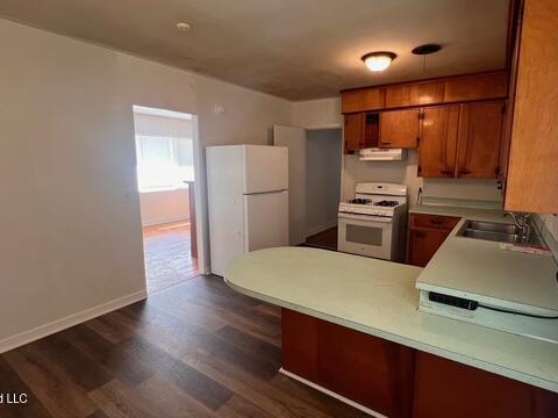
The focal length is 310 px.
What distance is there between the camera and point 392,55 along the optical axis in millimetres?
2694

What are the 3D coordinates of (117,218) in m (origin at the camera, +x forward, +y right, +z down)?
(3.07, -1.50, 0.09)

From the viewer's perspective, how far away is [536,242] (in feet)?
7.02

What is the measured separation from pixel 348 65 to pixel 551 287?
8.60ft

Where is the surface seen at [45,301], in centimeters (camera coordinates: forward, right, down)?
(269, -187, 75)

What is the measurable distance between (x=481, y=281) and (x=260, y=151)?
284 centimetres

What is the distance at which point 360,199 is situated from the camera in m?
4.39

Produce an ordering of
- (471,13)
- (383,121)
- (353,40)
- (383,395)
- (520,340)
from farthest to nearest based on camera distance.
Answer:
(383,121) → (353,40) → (471,13) → (383,395) → (520,340)

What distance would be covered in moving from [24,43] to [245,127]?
2308 millimetres

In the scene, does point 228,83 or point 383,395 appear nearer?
point 383,395

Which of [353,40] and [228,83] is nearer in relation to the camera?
[353,40]

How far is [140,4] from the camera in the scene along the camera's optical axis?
79.6 inches

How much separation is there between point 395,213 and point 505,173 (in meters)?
2.71

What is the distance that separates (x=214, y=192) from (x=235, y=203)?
35 centimetres

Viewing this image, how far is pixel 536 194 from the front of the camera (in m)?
0.96

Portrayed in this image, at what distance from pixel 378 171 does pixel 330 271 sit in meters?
2.96

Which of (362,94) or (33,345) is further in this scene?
(362,94)

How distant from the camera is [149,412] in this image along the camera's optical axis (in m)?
1.83

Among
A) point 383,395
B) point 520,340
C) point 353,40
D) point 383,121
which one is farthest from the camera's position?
point 383,121

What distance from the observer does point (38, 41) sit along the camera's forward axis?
2.50 meters

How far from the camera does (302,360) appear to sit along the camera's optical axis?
6.34 feet

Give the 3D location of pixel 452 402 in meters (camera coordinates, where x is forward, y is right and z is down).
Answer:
(1.28, 0.77, 0.86)

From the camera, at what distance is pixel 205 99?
370 cm
